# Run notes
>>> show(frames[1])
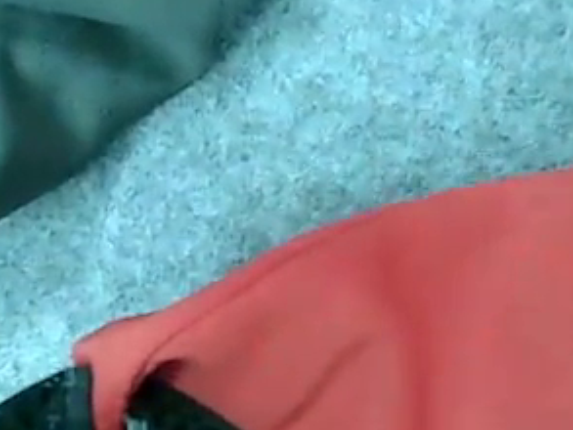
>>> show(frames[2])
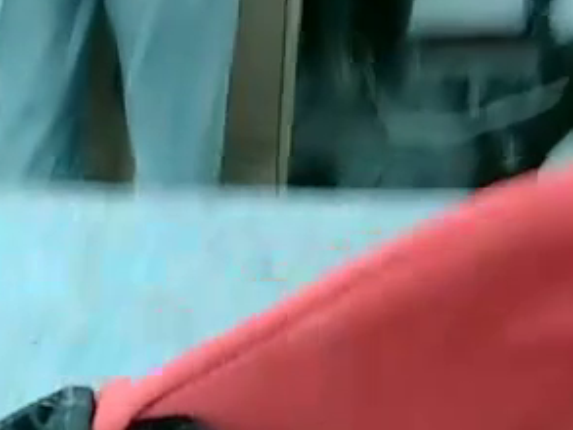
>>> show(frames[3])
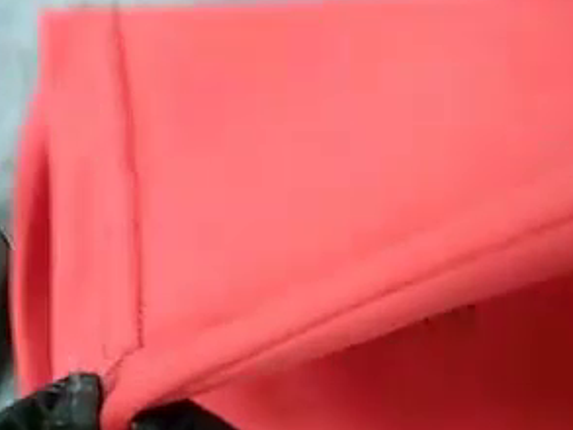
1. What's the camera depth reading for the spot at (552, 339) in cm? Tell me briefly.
Looks like 18.5 centimeters.
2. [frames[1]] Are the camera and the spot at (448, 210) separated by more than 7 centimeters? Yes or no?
Yes
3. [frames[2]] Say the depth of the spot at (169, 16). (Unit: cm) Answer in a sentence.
The spot at (169, 16) sits about 99.5 centimeters away.
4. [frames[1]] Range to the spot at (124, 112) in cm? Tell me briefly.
15.5 centimeters, roughly.
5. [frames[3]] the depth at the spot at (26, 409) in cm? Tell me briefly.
Close to 11.6 centimeters.
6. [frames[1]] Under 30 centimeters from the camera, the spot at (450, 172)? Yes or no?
Yes
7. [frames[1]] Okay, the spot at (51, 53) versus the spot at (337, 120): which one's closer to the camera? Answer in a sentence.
It looks like the spot at (51, 53) is nearer.
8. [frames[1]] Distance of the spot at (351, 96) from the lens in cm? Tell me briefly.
Approximately 16.8 centimeters.
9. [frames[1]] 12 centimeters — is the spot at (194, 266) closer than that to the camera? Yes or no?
No
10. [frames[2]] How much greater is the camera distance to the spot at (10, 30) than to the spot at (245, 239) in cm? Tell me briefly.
Something like 42.4 centimeters.
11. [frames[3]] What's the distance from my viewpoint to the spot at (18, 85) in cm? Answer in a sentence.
The depth is 20.6 centimeters.
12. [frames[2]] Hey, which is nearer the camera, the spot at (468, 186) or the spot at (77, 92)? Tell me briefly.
Going with the spot at (77, 92).
